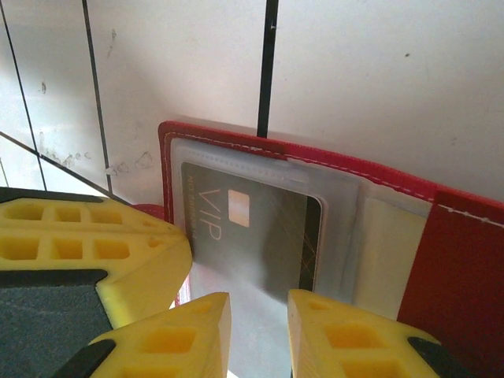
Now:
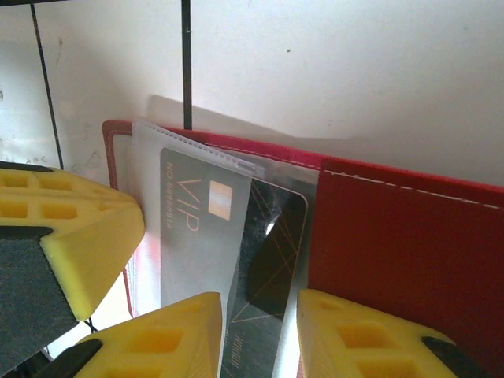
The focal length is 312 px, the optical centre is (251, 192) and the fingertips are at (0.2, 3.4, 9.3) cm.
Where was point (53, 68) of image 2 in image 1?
[103, 61]
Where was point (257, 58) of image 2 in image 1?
[364, 62]
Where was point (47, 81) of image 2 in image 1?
[96, 75]
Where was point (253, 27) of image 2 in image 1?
[362, 24]
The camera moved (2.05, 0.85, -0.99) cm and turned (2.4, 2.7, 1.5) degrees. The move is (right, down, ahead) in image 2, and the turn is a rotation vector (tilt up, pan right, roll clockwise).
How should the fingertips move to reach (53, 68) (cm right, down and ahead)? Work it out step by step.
In image 1: (103, 61)
Lens distortion: small
Without the rotation = (103, 61) rotated by (-2.4, -2.7, -1.5) degrees = (84, 77)
Shift in x = 84 - 53 = 31 px
Pixels from centre = 84 - 251 = -167 px
Depth = (focal length * move right - pixels from centre * move ahead) / shift = (312 * 2.05 - (-167) * (-0.99)) / 31 = (639.6 - 165.33) / 31 = 474.27 / 31 = 15.3 cm
Right of the camera ≈ -9.9 cm
Down from the camera ≈ -6.2 cm
From the fingertips = (right, down, depth) - fingertips = (-9.9, -6.2, 15.3) - (0.2, 3.4, 9.3) = (-10.1, -9.6, 6.0) cm
If I closed now, would that point be between the fingertips? no
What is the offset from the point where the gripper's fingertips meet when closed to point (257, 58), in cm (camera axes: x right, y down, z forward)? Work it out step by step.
In image 1: (364, 62)
Lens distortion: small
Without the rotation = (364, 62) rotated by (-2.4, -2.7, -1.5) degrees = (343, 76)
Shift in x = 343 - 257 = 86 px
Pixels from centre = 343 - 251 = 92 px
Depth = (focal length * move right - pixels from centre * move ahead) / shift = (312 * 2.05 - 92 * (-0.99)) / 86 = (639.6 - (-91.08)) / 86 = 730.68 / 86 = 8.5 cm
Right of the camera = (x - centre x) * depth / focal length = (257 - 251) * 8.5 / 312 = 0.2 cm
Down from the camera = (y - centre y) * depth / focal length = (58 - 192) * 8.5 / 312 = -3.7 cm
From the fingertips = (right, down, depth) - fingertips = (0.2, -3.7, 8.5) - (0.2, 3.4, 9.3) = (0.0, -7.1, -0.8) cm
If I closed now, would that point be between the fingertips? no
